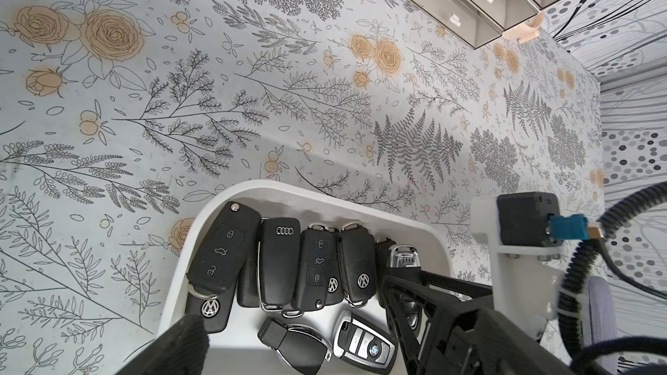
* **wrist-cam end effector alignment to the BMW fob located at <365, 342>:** Right by 29 mm and down by 186 mm.
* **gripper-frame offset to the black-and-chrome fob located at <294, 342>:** Left by 37 mm, down by 156 mm and forward by 94 mm.
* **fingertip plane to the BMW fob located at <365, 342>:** 114 mm.
